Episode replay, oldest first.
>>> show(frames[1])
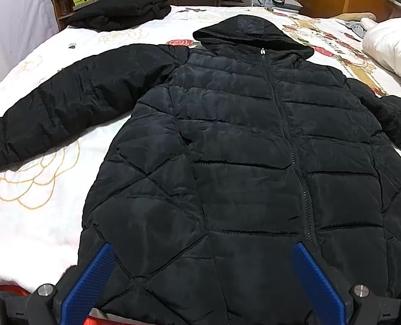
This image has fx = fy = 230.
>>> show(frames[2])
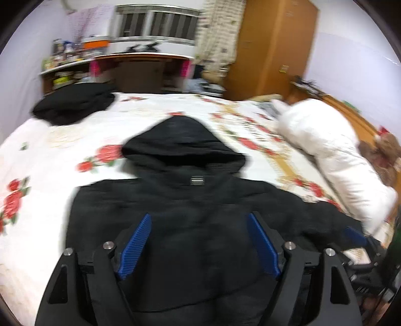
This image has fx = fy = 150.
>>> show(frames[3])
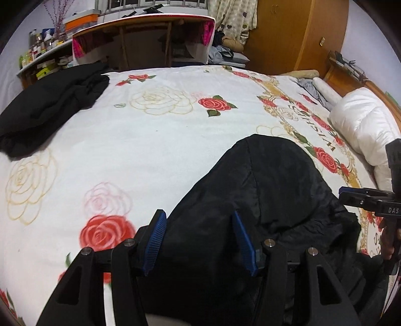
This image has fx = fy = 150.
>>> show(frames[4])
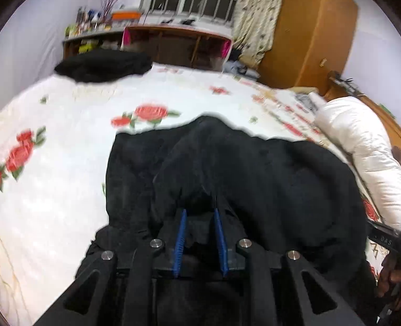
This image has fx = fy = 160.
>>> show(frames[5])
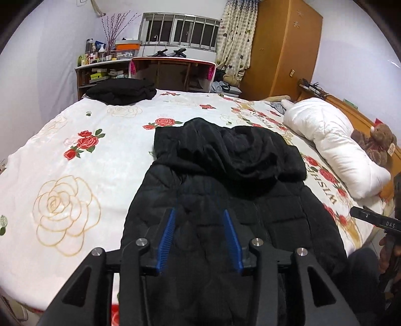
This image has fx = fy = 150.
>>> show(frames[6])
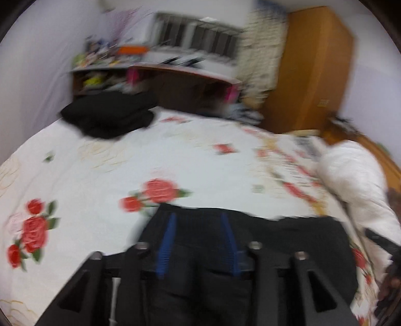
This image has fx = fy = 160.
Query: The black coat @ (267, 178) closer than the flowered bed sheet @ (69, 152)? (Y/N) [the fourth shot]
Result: Y
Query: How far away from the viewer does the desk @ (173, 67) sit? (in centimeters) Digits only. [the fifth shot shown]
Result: 154.4
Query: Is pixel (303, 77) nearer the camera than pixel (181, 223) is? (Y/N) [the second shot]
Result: N
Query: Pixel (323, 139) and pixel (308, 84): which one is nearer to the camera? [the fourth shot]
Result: pixel (323, 139)
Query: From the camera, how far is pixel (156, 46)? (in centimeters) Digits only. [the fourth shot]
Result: 120.6
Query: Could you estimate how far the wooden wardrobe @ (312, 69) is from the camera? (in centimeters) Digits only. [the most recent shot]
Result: 93.5
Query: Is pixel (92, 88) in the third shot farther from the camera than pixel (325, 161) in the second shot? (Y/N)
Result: N
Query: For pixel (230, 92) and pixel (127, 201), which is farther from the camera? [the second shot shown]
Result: pixel (230, 92)
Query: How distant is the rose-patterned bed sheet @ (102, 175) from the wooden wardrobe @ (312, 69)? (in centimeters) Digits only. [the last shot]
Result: 161.9
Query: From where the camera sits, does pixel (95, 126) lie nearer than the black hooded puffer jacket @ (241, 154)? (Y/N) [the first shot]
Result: N
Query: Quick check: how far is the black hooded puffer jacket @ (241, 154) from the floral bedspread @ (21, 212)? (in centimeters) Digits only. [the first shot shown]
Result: 32.3
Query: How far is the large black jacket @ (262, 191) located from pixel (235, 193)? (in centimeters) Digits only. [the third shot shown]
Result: 3.1
